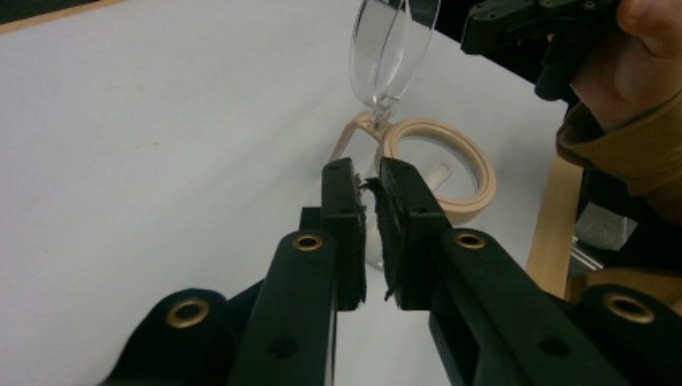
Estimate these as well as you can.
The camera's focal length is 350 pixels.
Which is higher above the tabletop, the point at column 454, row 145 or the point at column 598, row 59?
It's the point at column 598, row 59.
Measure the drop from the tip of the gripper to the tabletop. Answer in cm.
The drop is 15.7 cm.
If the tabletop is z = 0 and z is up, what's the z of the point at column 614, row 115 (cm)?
Its height is 12.0 cm.
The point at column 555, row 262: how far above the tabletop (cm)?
It's 0.0 cm up.
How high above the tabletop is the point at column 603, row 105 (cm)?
Its height is 12.4 cm.
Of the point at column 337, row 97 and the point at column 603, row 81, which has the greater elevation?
It's the point at column 603, row 81.
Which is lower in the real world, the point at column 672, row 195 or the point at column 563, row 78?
It's the point at column 672, row 195.
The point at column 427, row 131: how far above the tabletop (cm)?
It's 8.8 cm up.
